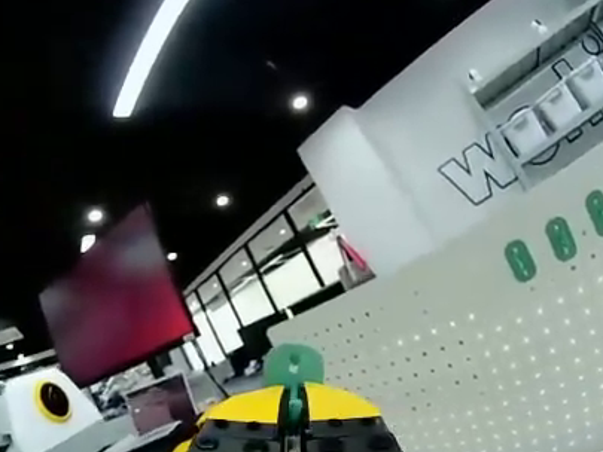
From the camera, how far is the spot at (60, 86)? Report lengths in cm. Roughly is fine. Spell it out. one hundred sixty-four centimetres
What depth would a depth sensor at the camera report for the spot at (435, 131)? Report lengths in cm. Roughly is fine. Spell it out. two hundred fifty-one centimetres
What distance separates the spot at (157, 420) from the camera? Report lengths in cm. Roughly is fine. Spell it out. seventy-two centimetres
